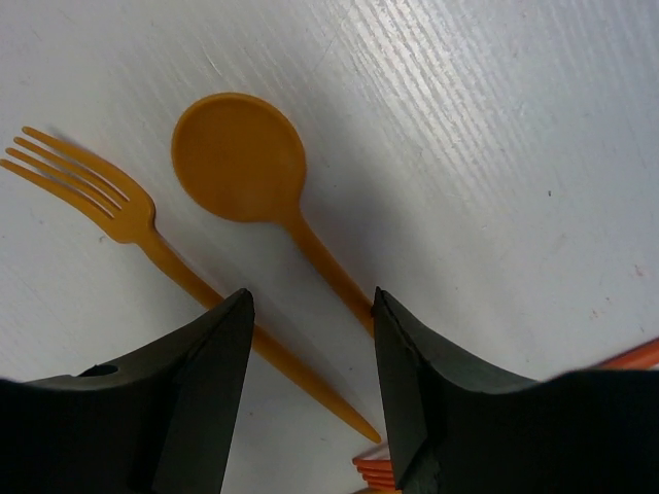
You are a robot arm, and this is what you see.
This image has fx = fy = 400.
The orange fork at (113, 201) and the orange spoon at (239, 156), which one is more close to the robot fingers?
I'd say the orange spoon.

